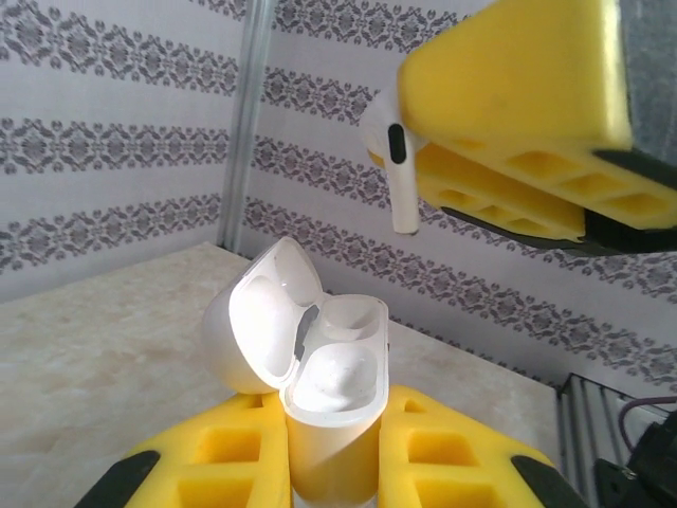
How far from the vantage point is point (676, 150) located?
0.07 metres

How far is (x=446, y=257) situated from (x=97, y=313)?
0.57 metres

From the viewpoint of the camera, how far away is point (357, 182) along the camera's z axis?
795 mm

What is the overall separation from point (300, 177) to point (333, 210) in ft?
0.32

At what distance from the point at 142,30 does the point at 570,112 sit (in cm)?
70.6

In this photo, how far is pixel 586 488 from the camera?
1.541 feet

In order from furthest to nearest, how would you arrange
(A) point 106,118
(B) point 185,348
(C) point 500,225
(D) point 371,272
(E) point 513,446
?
(D) point 371,272 → (A) point 106,118 → (B) point 185,348 → (C) point 500,225 → (E) point 513,446

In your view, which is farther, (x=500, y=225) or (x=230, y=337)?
(x=500, y=225)

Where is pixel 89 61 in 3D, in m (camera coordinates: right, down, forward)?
(-0.330, -0.267, 0.561)

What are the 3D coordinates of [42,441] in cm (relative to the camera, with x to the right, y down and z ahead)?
(-26.4, 16.8, 37.6)

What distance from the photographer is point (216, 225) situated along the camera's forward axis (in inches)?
36.16

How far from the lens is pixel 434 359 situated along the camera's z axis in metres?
0.65

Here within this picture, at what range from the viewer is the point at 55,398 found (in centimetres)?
42.3

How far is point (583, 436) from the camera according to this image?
1.809 feet

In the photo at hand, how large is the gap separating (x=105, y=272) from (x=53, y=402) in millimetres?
322

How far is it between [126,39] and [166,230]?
12.96 inches

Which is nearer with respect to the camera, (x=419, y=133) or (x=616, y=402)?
(x=419, y=133)

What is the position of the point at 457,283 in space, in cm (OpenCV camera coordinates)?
(22.8, 4.6, 75.3)

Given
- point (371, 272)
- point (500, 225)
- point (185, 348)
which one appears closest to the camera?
point (500, 225)

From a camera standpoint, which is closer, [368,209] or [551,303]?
[551,303]

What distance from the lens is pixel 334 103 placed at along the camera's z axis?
77.7 cm

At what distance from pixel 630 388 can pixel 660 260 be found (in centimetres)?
21.5

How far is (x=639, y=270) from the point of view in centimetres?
62.4
